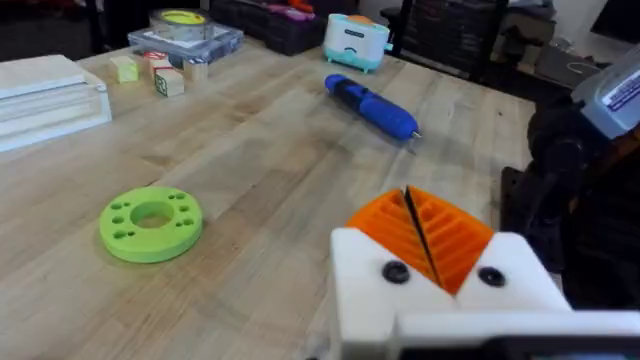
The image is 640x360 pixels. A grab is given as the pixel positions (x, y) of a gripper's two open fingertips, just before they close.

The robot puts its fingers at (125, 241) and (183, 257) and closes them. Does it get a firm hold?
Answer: No

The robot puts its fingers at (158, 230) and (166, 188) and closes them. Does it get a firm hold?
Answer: Yes

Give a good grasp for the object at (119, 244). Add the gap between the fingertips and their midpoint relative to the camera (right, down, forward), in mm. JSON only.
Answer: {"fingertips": [[151, 274], [156, 227]], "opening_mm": 56, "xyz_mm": [-147, 59, 330]}

